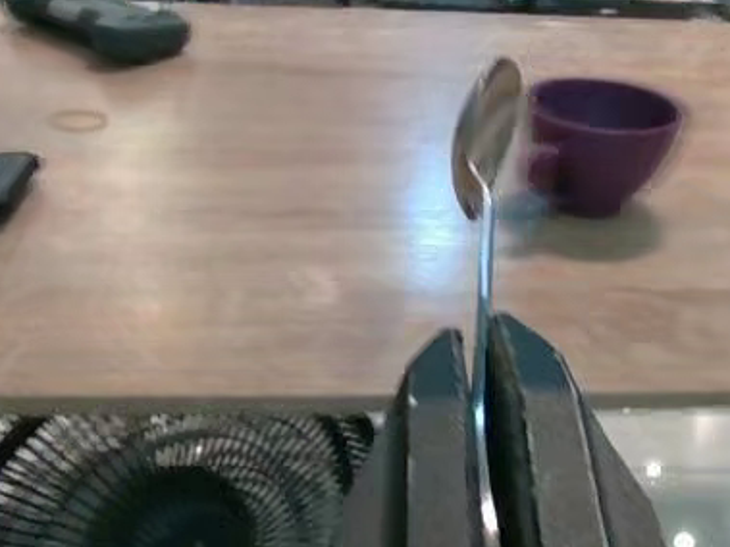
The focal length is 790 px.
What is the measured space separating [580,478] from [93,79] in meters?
0.690

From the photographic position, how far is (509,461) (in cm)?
8.0

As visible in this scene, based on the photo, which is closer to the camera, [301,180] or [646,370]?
[646,370]

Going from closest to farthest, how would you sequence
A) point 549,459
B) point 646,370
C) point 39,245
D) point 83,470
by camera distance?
point 549,459, point 646,370, point 39,245, point 83,470

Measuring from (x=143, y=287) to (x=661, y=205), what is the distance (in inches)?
12.62

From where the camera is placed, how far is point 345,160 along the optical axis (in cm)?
54.8

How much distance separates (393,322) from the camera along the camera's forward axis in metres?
0.385

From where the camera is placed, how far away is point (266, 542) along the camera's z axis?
0.631 meters

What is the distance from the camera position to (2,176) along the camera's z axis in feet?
1.598

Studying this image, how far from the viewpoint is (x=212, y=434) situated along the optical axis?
60.0cm

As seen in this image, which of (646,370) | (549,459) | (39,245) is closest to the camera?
(549,459)

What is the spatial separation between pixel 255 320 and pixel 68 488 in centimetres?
26.9

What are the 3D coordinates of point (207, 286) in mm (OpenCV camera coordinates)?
(-81, 6, 412)

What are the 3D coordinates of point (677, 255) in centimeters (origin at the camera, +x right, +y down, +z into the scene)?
(18.1, -1.1, 44.2)

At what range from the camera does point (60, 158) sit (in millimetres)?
541

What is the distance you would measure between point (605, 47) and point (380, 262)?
533 millimetres

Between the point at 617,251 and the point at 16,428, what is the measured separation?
0.410 meters

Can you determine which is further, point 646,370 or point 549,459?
point 646,370

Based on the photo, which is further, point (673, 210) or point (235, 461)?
point (235, 461)

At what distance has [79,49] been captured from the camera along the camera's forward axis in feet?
2.519

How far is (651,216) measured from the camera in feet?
1.577

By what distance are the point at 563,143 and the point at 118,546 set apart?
423 millimetres

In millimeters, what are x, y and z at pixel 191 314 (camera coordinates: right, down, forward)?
(-84, 20, 391)
